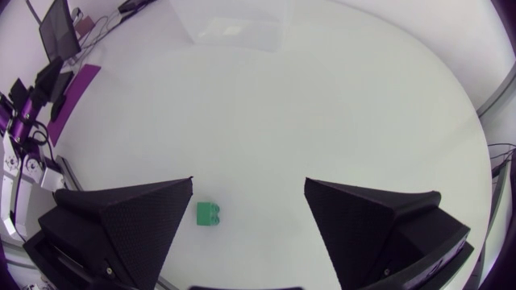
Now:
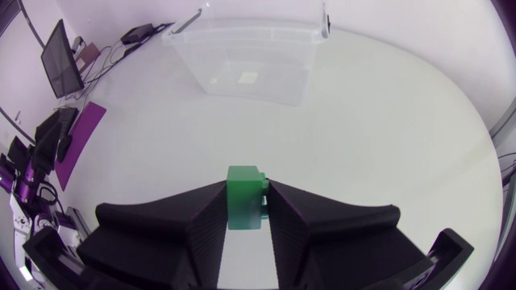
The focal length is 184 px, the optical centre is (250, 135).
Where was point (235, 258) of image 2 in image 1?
[204, 184]
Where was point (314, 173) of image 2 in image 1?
[285, 109]
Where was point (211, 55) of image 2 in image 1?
[200, 7]
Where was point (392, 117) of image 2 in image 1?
[366, 74]
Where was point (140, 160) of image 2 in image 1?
[128, 103]
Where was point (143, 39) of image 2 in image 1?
[140, 7]
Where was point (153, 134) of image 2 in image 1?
[143, 81]
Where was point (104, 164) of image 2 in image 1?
[94, 112]
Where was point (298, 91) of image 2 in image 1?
[275, 40]
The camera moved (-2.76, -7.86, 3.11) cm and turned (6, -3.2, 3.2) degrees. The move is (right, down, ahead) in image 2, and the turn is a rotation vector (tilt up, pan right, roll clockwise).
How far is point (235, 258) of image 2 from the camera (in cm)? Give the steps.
In image 1: (204, 184)
Lens distortion: too large to triangulate
Depth ≈ 23.2 cm
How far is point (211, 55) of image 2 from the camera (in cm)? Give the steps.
In image 1: (200, 7)
Lens distortion: too large to triangulate
Depth ≈ 28.8 cm
